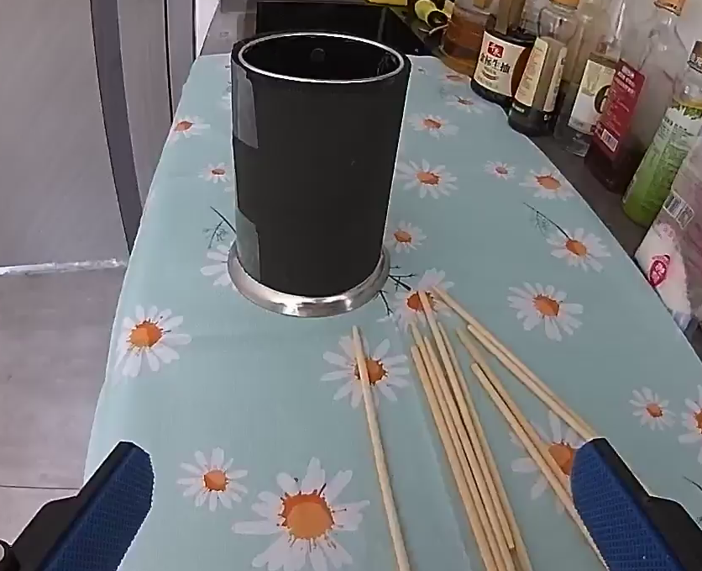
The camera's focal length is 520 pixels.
Which of these is closer to the viewer: the point at x=546, y=325 or the point at x=140, y=187? point at x=546, y=325
Which sits further from the lens, the point at x=167, y=76 or the point at x=597, y=86? point at x=167, y=76
What's the distance from my viewpoint to the point at x=144, y=270? Measure in millimetres. 376
